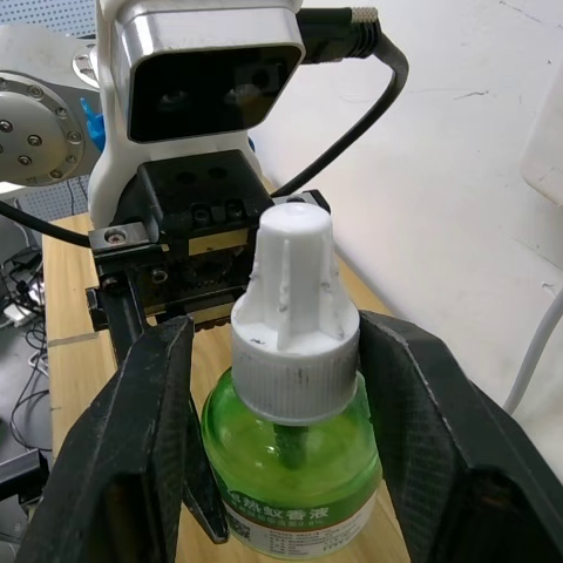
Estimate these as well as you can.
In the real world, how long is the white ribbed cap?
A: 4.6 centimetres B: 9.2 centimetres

A

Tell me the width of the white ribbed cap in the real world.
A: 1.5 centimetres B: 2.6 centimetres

B

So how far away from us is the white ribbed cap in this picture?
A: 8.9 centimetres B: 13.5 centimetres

A

